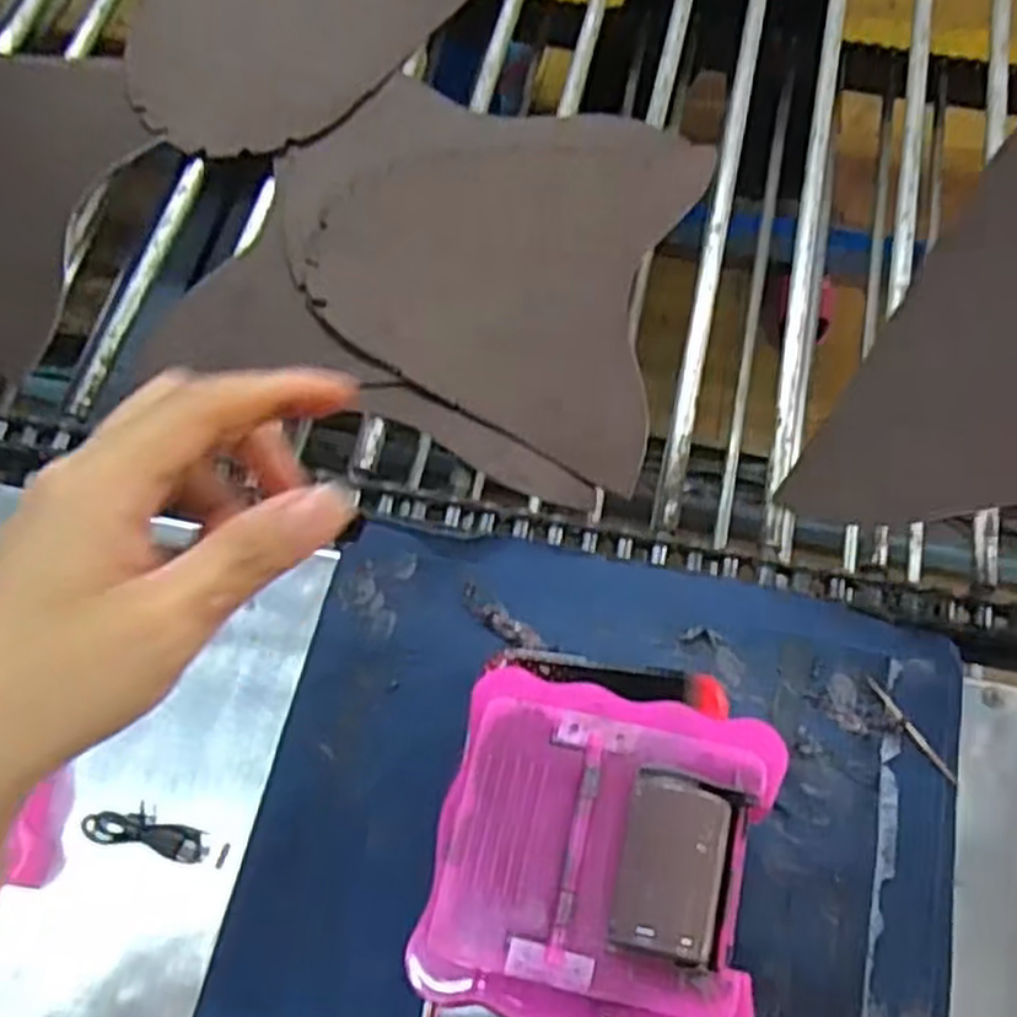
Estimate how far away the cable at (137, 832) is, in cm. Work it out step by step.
Edges: (82, 818), (211, 848)
Physical size ~ 6.0 cm
Size in the image = sqrt((211 - 82)**2 + (848 - 818)**2) = 132 px
Focal length ~ 930 px
Distance = focal length * physical size / size in the image = 930 * 6.0 / 132 = 42.3 cm
